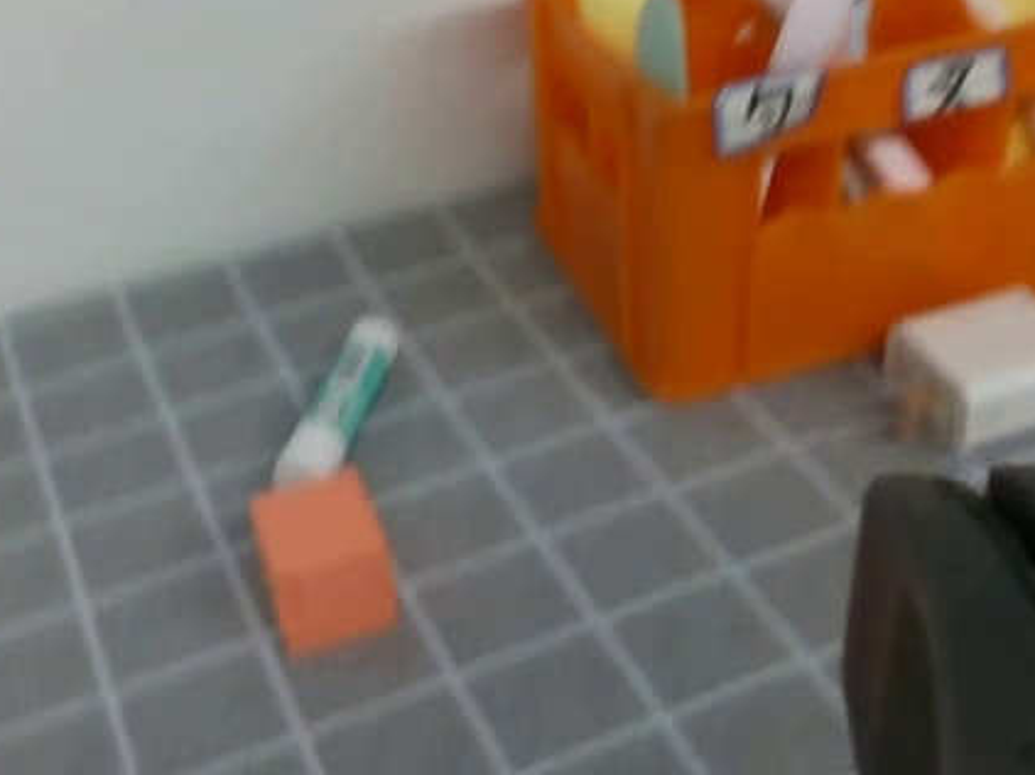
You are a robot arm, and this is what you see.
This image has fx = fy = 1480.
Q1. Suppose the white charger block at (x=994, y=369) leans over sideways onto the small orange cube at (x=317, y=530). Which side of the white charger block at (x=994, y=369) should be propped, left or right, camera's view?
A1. Left

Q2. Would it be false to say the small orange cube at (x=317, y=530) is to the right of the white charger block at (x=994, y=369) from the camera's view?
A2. Yes

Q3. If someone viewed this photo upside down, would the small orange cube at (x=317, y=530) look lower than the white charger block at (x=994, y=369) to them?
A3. No

